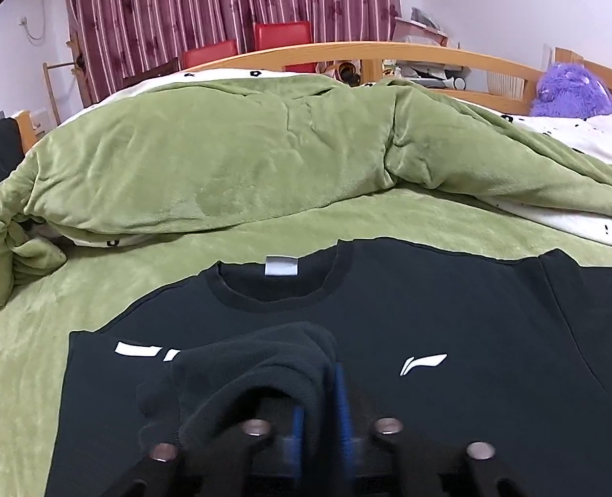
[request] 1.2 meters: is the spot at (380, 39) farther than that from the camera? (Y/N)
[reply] Y.
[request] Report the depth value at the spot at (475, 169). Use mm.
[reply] 393 millimeters.
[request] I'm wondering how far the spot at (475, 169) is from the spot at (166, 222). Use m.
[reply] 0.479 meters.
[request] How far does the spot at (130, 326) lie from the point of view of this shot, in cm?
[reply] 30.3 centimeters.
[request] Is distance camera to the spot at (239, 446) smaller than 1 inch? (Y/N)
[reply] N.
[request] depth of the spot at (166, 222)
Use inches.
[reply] 17.3 inches.
